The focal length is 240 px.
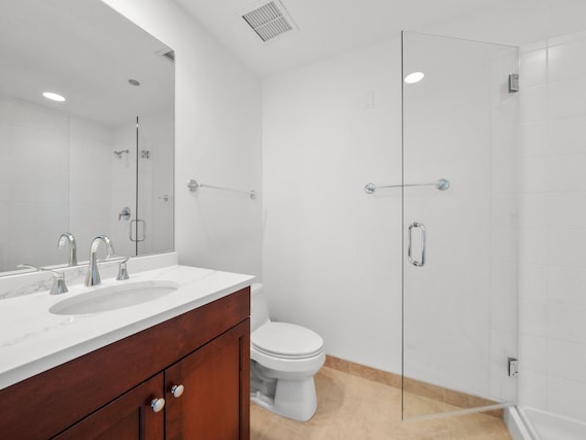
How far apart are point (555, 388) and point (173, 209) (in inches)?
86.5

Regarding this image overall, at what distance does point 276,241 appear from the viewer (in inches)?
80.0

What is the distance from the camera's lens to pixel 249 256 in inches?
76.2

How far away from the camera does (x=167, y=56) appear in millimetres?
1321

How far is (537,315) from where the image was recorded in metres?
1.23

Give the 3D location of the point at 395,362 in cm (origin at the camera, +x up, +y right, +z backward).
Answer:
(-94, 69, -159)

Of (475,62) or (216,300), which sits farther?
(475,62)

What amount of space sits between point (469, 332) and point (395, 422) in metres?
0.63

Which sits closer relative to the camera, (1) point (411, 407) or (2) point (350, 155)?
(1) point (411, 407)

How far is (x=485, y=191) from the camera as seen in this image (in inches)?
49.8

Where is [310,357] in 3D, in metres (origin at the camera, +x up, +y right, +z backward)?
(-0.73, 0.10, -1.30)

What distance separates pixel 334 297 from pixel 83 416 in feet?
4.90

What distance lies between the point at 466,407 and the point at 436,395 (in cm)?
16

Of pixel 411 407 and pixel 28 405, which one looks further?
pixel 411 407

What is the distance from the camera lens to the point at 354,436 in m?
1.23

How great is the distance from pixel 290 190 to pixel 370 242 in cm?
74

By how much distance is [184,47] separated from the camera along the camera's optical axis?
1413 mm

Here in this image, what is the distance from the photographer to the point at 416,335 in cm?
133

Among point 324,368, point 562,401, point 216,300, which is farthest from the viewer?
point 324,368

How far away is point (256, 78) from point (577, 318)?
254 cm

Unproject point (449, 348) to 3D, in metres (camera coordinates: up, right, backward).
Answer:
(-0.71, 0.86, -1.30)

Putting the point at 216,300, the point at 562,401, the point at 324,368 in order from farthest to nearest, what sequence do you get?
the point at 324,368 > the point at 562,401 > the point at 216,300

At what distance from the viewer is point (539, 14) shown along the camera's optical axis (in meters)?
1.23
